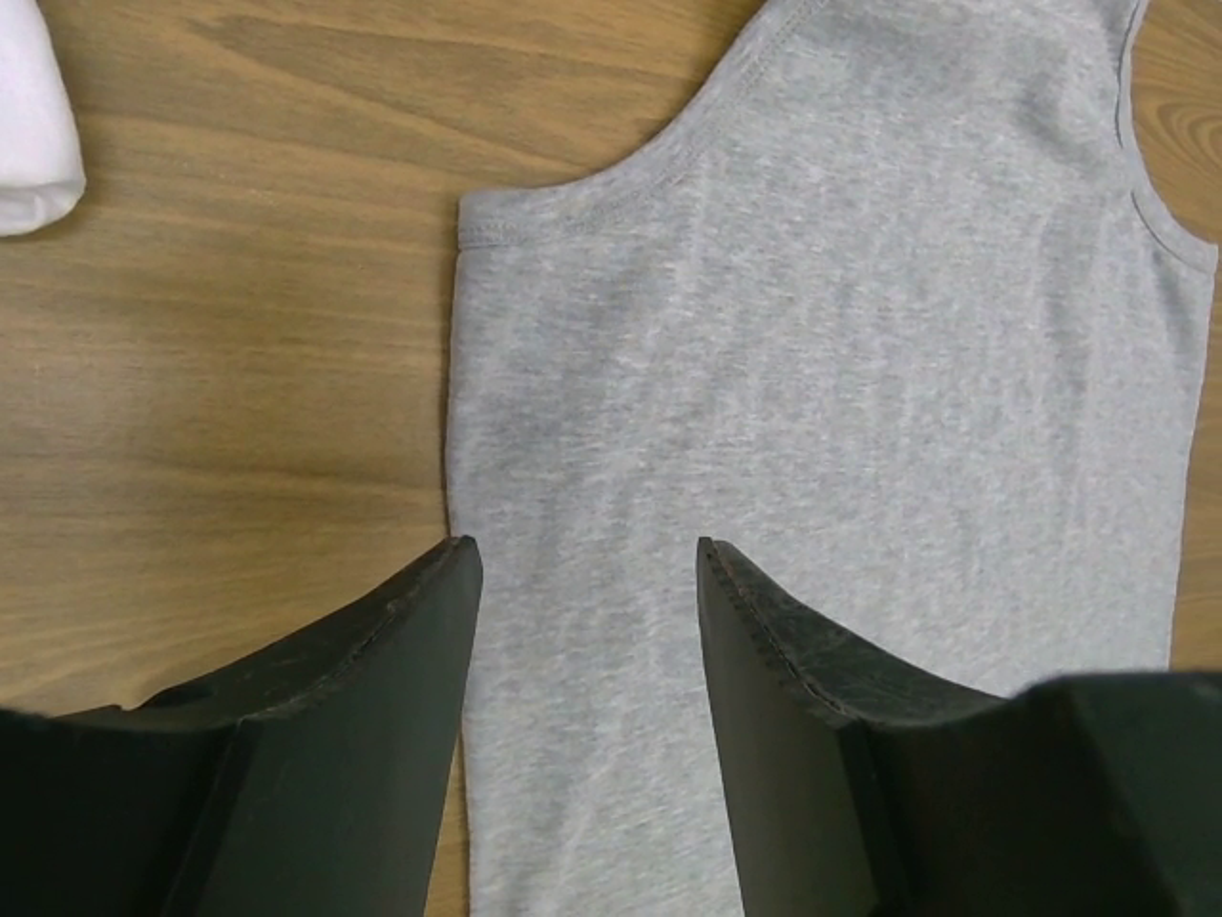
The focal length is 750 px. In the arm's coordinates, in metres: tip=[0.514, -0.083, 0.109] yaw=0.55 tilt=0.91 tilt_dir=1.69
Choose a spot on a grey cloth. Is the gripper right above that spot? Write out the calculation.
Grey cloth: at (867, 329)
Going straight down, the gripper lands at: (463, 500)
Gap right in the image ≈ 0.162 m
Gap up in the image ≈ 0.056 m
Image right, in the arm's axes = (cos(yaw), sin(yaw)) = (cos(0.55), sin(0.55)) = (0.853, 0.523)
Image up, in the arm's axes = (-sin(yaw), cos(yaw)) = (-0.523, 0.853)
Move = gap right × image right + gap up × image up = 0.162 × (0.853, 0.523) + 0.056 × (-0.523, 0.853) = (0.109, 0.132) m
New position = tip + move = (0.514, -0.083) + (0.109, 0.132) = (0.623, 0.049) m
Distance to move = √(0.109² + 0.132²) = 0.171 m
Lined up (within 0.02 m)? 0.171 ≥ 0.02, so no
